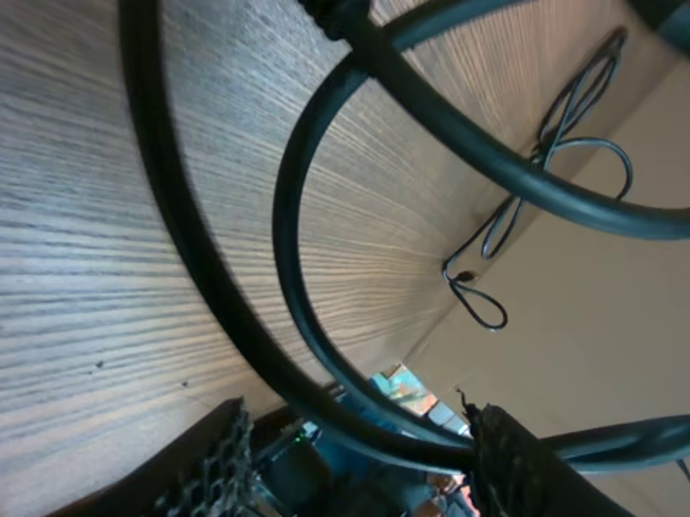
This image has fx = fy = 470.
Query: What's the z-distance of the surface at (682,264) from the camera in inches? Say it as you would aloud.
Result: thirty inches
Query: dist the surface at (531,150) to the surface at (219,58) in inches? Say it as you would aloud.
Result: sixteen inches
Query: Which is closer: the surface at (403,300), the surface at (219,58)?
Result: the surface at (219,58)
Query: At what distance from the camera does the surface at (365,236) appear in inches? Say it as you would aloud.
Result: thirteen inches
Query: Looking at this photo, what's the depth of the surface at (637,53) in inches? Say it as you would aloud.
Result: twenty inches
